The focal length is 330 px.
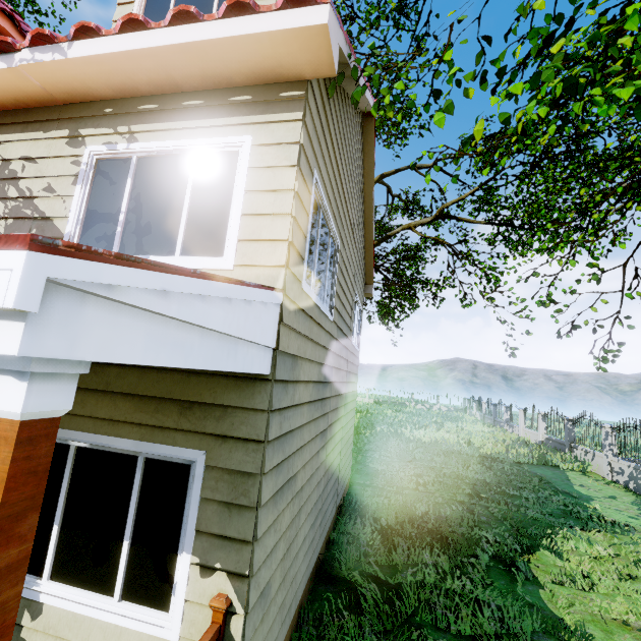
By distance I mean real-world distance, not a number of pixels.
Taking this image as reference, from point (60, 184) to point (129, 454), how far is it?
3057 millimetres

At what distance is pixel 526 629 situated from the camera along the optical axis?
435cm

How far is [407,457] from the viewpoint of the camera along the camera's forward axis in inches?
568

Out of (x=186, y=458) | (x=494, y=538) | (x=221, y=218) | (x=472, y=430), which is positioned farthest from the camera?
(x=472, y=430)

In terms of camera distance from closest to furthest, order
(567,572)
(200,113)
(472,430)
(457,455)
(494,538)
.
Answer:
(200,113) → (567,572) → (494,538) → (457,455) → (472,430)

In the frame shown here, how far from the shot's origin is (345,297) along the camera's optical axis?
6.70m

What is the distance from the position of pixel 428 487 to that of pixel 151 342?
1125 cm

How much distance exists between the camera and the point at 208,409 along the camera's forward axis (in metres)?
2.82

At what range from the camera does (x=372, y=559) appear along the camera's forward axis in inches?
232

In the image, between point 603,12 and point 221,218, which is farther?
point 603,12

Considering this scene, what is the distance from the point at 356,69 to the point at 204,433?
4432mm

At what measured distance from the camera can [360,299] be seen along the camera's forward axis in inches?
394

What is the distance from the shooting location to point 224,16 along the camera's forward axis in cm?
304

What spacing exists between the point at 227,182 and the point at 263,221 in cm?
64

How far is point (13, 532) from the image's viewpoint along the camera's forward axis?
38.7 inches

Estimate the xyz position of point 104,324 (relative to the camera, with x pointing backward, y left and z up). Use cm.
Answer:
(-113, 75, -1)

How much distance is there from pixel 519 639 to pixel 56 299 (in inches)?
255

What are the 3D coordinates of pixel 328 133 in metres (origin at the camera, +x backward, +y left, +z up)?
(-4.25, -0.10, 2.44)

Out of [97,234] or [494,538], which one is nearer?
[97,234]

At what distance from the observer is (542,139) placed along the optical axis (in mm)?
5021

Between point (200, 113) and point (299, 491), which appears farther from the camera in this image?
point (299, 491)

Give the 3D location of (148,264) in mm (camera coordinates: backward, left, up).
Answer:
(-1276, 675, 221)

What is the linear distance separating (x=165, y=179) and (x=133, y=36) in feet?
4.26
